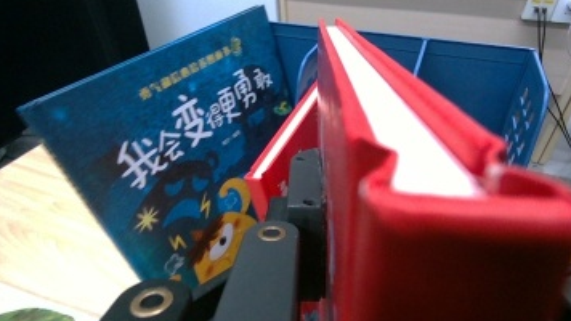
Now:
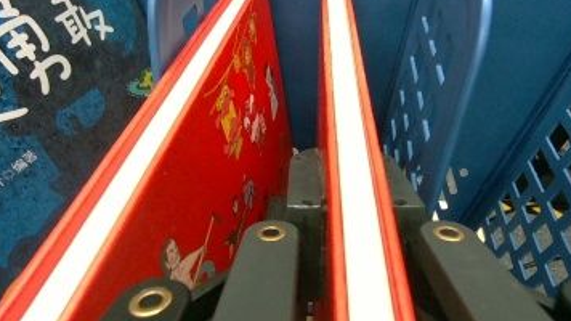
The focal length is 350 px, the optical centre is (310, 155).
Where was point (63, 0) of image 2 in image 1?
[257, 70]
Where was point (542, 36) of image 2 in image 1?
[489, 93]
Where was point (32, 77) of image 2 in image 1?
[244, 101]
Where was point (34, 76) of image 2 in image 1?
[244, 100]
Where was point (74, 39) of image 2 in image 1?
[258, 86]
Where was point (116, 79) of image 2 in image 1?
[270, 104]
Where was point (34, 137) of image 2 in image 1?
[240, 124]
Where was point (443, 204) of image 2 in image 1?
hidden
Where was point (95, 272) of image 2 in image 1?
[285, 142]
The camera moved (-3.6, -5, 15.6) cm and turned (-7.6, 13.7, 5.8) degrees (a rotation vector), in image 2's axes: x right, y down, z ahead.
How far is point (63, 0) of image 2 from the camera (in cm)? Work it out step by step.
Same point in image 1: (257, 70)
Lens distortion: small
With the camera's turn undone = (257, 70) rotated by (7.6, -13.7, -5.8) degrees = (150, 22)
Disparity in x = 150 - 63 = 87 px
Pixels from centre = 150 - 310 = -160 px
Depth = (focal length * move right - pixels from centre * move ahead) / disparity = (350 * (-3.6) - (-160) * 15.6) / 87 = (-1260 - (-2496)) / 87 = 1236 / 87 = 14.2 cm
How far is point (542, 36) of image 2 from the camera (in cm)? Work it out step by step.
Same point in image 1: (489, 93)
Lens distortion: small
With the camera's turn undone = (489, 93) rotated by (7.6, -13.7, -5.8) degrees = (389, 38)
Disparity in x = 389 - 542 = -153 px
Pixels from centre = 389 - 310 = 79 px
Depth = (focal length * move right - pixels from centre * move ahead) / disparity = (350 * (-3.6) - 79 * 15.6) / (-153) = (-1260 - 1232.4) / (-153) = -2492.4 / (-153) = 16.3 cm
